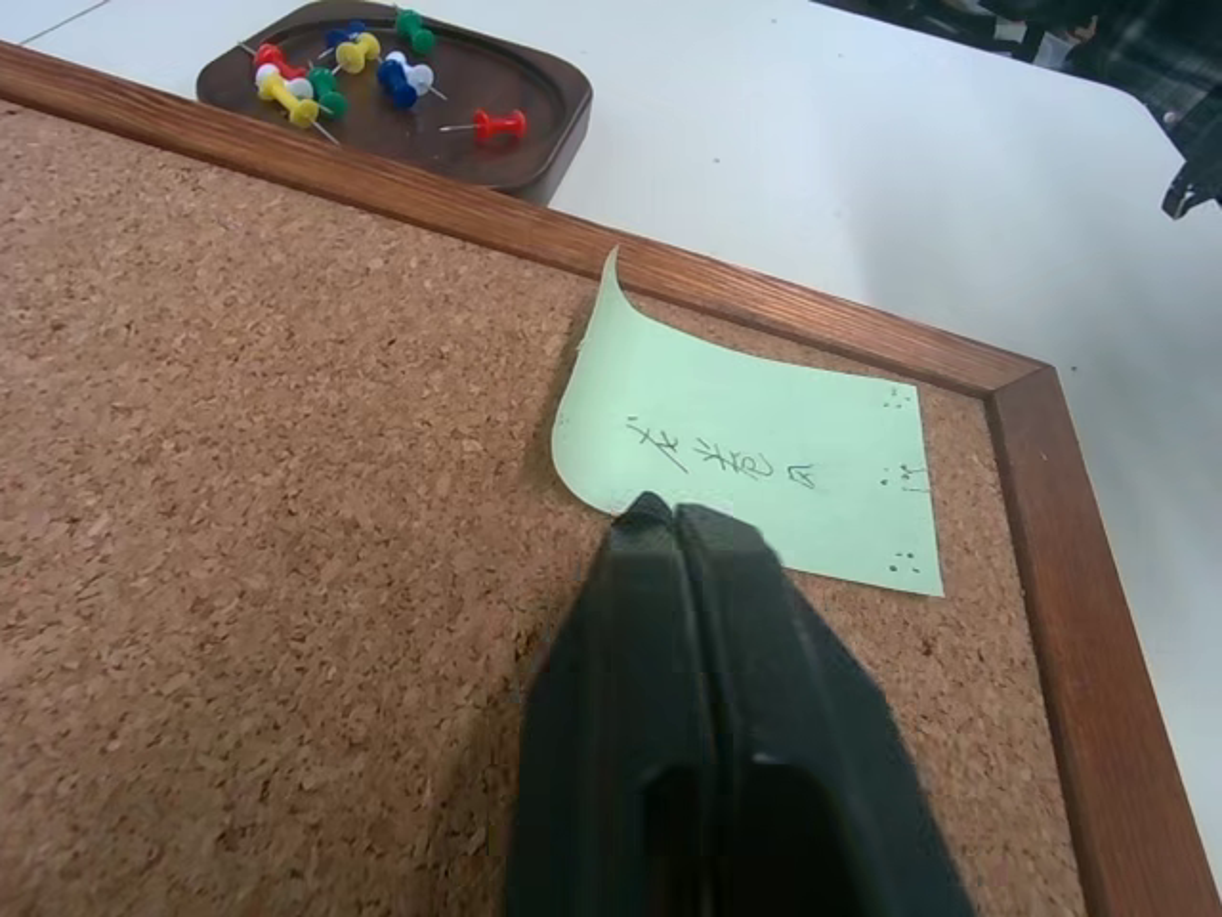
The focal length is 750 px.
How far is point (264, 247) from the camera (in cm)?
14.2
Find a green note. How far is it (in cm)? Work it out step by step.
Pixel: (764, 455)
Edge pixels: (573, 370), (930, 489)
Size in the image = √((930 - 573)² + (489 - 370)²) = 376 px
True size ≈ 6.8 cm
Distance = focal length × true size / size in the image = 750 × 6.8 / 376 = 13.6 cm
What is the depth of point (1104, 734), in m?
0.109
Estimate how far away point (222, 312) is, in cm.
12.8
